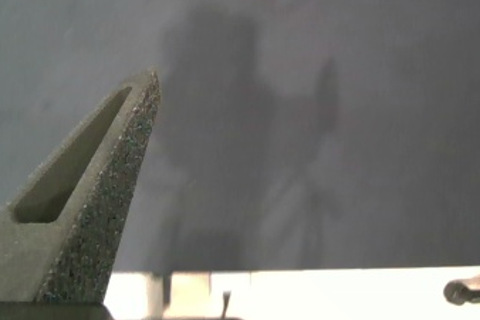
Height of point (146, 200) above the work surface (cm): 0.0
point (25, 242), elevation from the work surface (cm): 24.6
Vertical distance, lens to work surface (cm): 31.9
